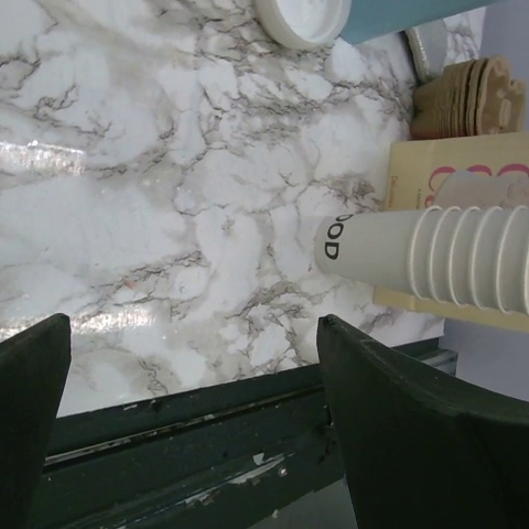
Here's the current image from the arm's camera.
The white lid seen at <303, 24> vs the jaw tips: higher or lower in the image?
higher
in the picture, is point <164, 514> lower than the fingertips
yes
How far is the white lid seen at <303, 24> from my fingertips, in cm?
33.1 centimetres
